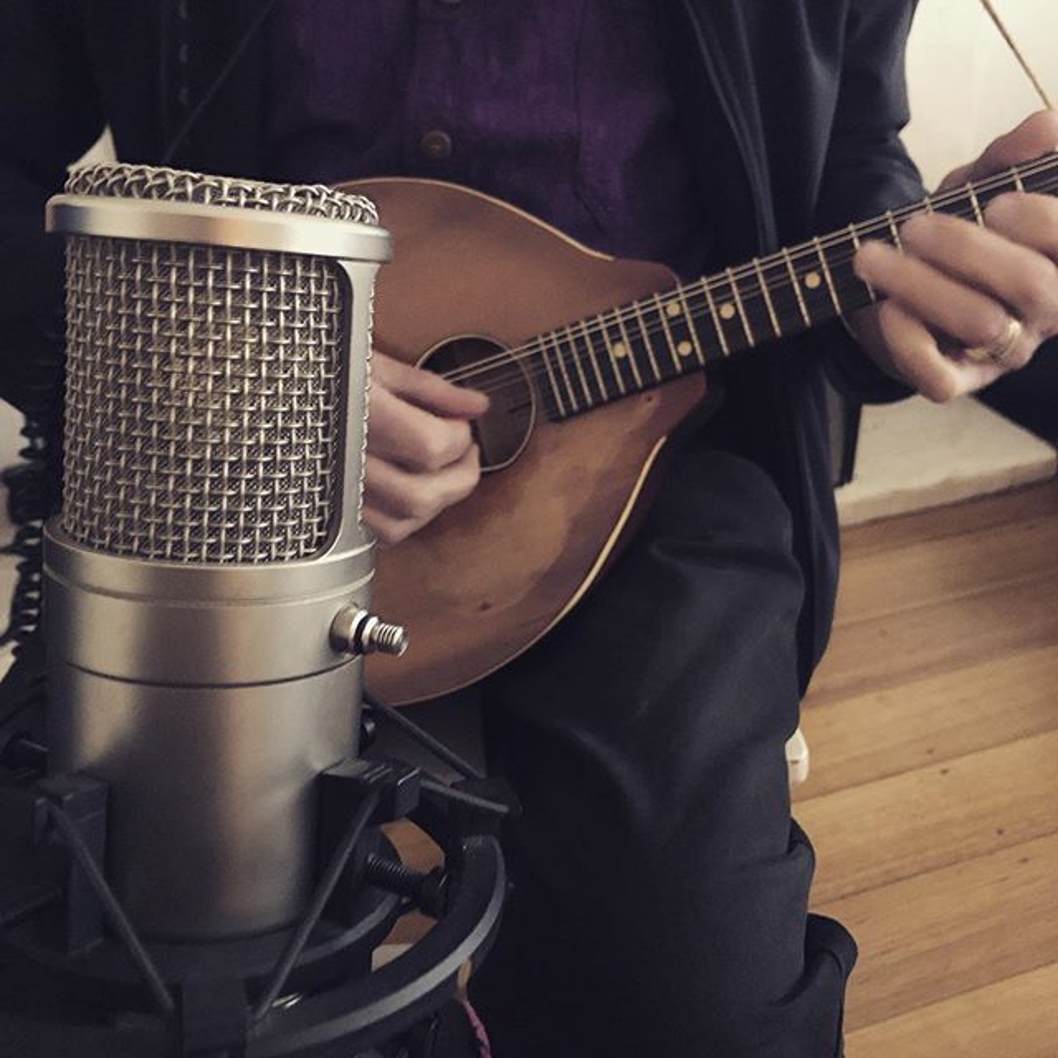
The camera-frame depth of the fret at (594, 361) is 94.9 centimeters.
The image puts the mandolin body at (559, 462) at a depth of 95.1 centimeters.
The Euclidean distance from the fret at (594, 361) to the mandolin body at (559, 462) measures 5.0 centimeters.
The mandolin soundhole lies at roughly 94.6 centimeters from the camera.
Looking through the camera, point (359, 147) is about 97.4 centimeters away.
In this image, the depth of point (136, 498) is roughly 63.3 centimeters.
